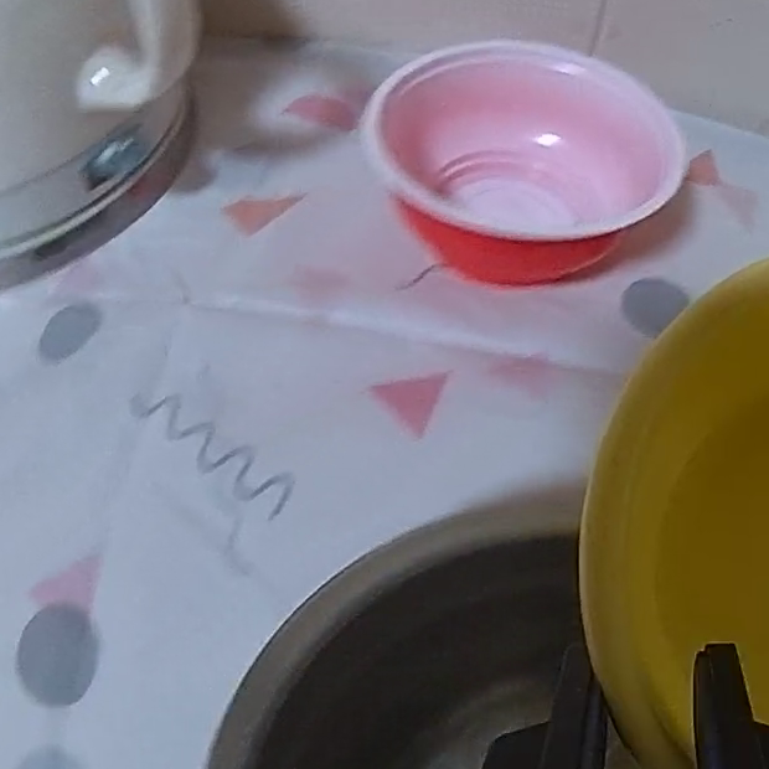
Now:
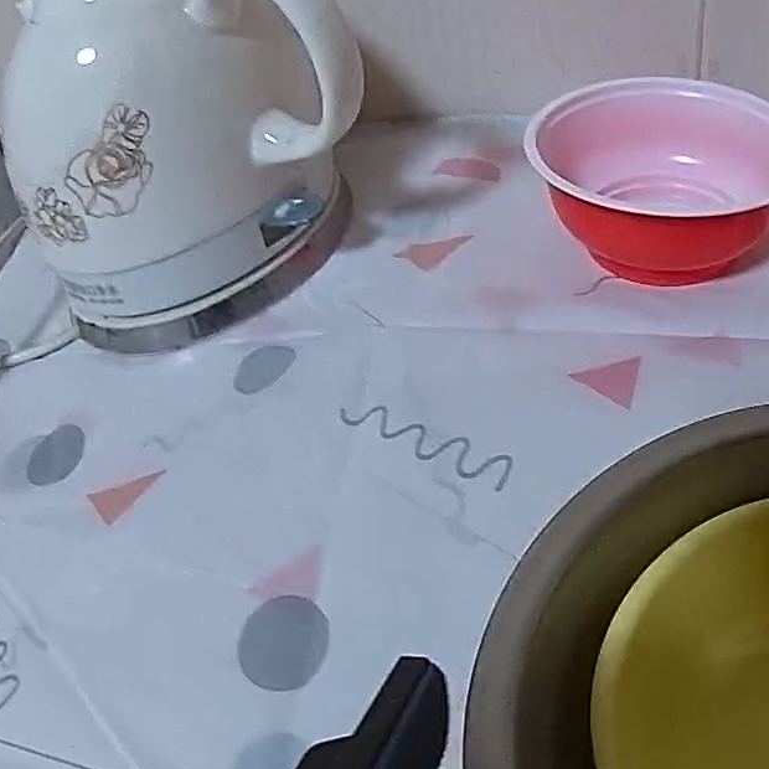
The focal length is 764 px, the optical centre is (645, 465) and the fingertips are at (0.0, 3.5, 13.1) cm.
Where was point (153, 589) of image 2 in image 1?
out of view
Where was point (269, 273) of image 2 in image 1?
[95, 214]
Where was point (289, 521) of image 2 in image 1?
[71, 521]
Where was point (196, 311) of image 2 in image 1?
[14, 254]
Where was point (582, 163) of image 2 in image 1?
[436, 129]
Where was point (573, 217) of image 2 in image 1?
[401, 206]
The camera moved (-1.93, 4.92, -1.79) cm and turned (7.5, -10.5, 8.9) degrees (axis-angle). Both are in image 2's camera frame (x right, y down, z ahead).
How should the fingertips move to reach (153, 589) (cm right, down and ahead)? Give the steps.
Same point in image 1: out of view, so can't triangulate
Depth by eye ~ 20.8 cm
Right of the camera ~ -16.0 cm
Down from the camera ~ 4.0 cm
Offset = (right, down, depth) - fingertips = (-16.0, 4.0, 20.8) - (0.0, 3.5, 13.1) = (-16.0, 0.5, 7.7) cm
Between the fingers? no
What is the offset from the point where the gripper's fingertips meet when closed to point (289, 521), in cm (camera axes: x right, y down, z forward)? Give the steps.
Same point in image 1: (71, 521)
Lens distortion: too large to triangulate
Depth by eye ~ 22.7 cm
Right of the camera ~ -11.5 cm
Down from the camera ~ 1.8 cm
Offset = (right, down, depth) - fingertips = (-11.5, 1.8, 22.7) - (0.0, 3.5, 13.1) = (-11.5, -1.7, 9.6) cm
Between the fingers? no
